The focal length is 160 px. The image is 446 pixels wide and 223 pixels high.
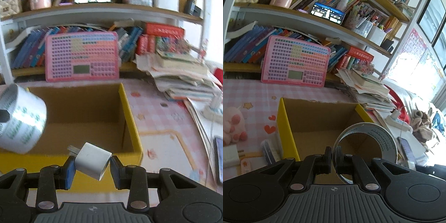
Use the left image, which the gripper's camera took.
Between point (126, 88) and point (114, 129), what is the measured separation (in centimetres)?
24.9

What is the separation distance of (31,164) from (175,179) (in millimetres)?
197

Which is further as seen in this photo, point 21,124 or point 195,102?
point 195,102

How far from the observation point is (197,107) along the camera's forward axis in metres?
0.49

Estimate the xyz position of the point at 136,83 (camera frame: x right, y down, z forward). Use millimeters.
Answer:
(109, -121, 657)

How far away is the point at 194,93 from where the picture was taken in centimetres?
52.6

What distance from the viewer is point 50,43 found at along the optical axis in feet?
1.99

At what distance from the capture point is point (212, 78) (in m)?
0.53

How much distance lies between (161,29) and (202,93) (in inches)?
14.87

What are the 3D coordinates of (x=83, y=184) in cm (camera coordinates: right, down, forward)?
(-4.5, 12.3, 24.1)

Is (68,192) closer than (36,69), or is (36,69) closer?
(68,192)

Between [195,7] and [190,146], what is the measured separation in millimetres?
605

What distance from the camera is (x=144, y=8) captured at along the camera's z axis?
529 millimetres

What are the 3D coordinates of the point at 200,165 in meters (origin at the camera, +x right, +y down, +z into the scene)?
(0.222, 0.124, 0.322)

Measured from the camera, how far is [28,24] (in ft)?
2.38

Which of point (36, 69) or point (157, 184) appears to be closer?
point (157, 184)

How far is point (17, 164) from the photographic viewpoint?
196 mm

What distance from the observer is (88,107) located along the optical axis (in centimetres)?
40.0

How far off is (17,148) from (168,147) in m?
0.33

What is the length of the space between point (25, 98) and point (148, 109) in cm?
40.6

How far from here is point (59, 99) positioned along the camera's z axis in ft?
1.24

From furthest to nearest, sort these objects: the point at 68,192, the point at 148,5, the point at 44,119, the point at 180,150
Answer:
the point at 148,5 > the point at 180,150 > the point at 68,192 > the point at 44,119

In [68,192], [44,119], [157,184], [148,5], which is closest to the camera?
[157,184]
